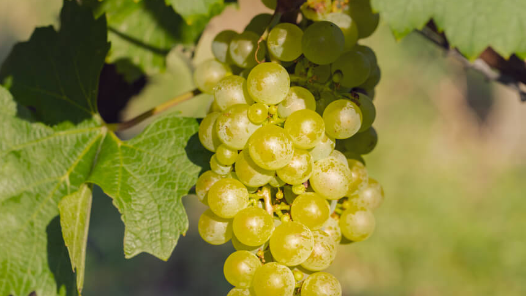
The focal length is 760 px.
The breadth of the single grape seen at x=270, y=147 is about 1.4 cm.
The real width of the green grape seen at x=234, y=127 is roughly 1.4 cm.
